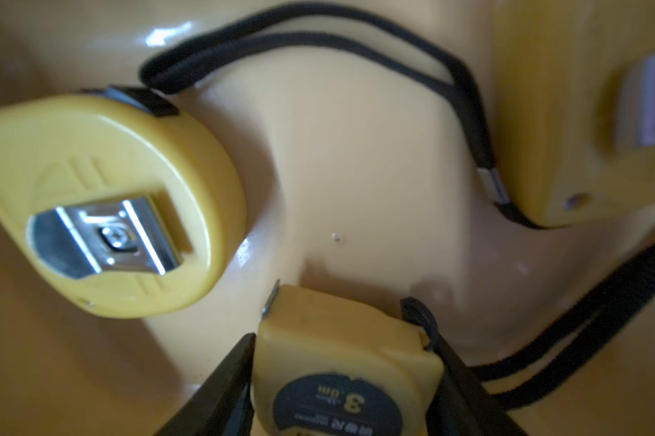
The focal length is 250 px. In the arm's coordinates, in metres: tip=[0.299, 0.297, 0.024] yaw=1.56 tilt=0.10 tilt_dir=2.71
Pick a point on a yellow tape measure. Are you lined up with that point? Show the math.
Yellow tape measure: at (348, 378)
Going straight down, the gripper lands at: (339, 351)
Error right in the picture: about 0.002 m
Error up in the picture: about 0.016 m (as if seen from straight overhead; perspective puts the point's pixel below the landing spot)
Picture right, in the arm's axes = (cos(yaw), sin(yaw)) = (cos(1.56), sin(1.56)) = (0.011, 1.000)
Picture up, in the arm's axes = (-sin(yaw), cos(yaw)) = (-1.000, 0.011)
Move = error right * picture right + error up * picture up = 0.002 * (0.011, 1.000) + 0.016 * (-1.000, 0.011) = (-0.016, 0.002) m
Goal = tip + move = (0.299, 0.297) + (-0.016, 0.002) = (0.283, 0.299) m
Distance to move = sqrt((-0.016)^2 + 0.002^2) = 0.016 m
Lined up (within 0.02 m)? 0.016 < 0.02, so yes
